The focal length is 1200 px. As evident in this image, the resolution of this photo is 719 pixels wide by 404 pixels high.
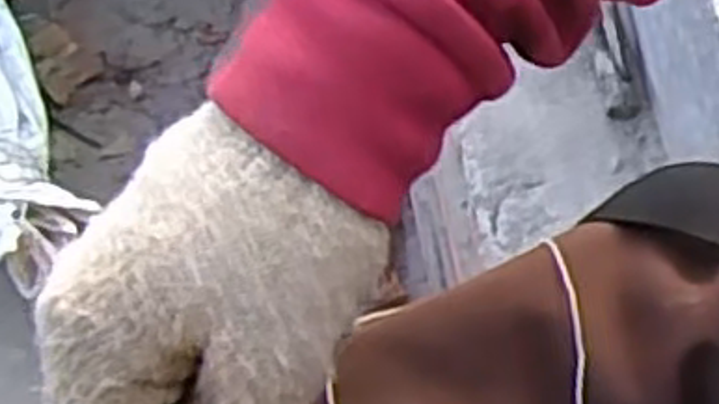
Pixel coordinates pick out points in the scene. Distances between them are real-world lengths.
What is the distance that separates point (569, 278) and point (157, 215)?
0.141 meters

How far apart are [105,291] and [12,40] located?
3.040 ft

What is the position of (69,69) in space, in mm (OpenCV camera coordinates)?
(-294, -135, 1244)

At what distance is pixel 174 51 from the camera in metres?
1.244

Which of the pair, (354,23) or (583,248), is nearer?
(354,23)

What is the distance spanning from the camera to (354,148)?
273 mm

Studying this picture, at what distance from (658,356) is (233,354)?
0.409 ft

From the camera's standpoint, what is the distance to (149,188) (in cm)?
28.3

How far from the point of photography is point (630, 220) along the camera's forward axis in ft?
1.226

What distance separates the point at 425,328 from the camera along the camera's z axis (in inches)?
14.06

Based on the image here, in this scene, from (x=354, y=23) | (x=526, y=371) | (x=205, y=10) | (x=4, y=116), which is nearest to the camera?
(x=354, y=23)

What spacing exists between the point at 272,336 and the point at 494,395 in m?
0.102

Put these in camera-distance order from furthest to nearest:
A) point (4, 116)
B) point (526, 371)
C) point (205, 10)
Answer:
point (205, 10), point (4, 116), point (526, 371)

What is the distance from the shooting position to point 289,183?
0.271 m

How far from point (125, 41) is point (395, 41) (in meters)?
1.029

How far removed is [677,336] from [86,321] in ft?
0.523

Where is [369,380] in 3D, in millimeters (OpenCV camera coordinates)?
(3, 52, 351)

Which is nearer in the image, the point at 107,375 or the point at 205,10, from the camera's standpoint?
the point at 107,375

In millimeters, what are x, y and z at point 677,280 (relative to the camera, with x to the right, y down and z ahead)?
(94, 23, 348)

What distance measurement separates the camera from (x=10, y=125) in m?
1.088

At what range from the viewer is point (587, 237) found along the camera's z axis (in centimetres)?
37.7

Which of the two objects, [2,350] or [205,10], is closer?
[2,350]

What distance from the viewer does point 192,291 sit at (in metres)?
0.269
